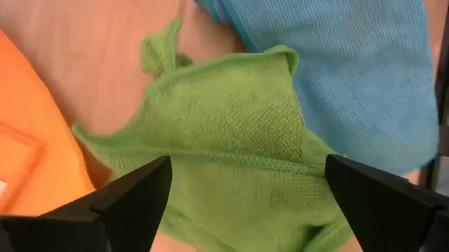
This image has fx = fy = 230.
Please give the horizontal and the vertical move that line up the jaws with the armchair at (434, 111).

No armchair visible.

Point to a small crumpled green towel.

(231, 133)

